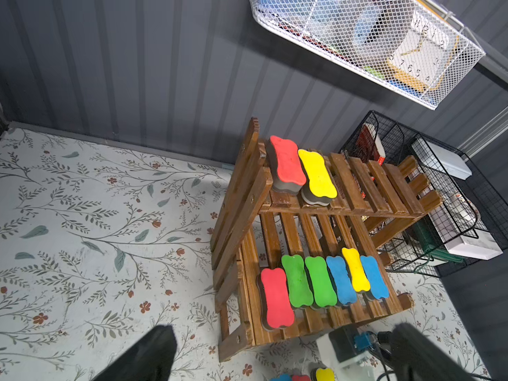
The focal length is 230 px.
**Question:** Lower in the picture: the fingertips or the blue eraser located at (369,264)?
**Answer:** the fingertips

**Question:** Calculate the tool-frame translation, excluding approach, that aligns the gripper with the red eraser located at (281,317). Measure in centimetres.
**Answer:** 0.2 cm to the right and 15.3 cm down

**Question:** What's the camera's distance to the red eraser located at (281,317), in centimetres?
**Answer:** 28.1 cm

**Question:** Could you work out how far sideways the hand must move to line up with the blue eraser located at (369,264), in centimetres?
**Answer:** 15.6 cm to the right

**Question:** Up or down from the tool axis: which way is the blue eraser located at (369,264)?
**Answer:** down

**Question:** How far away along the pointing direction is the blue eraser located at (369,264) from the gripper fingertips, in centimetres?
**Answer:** 25.0 cm

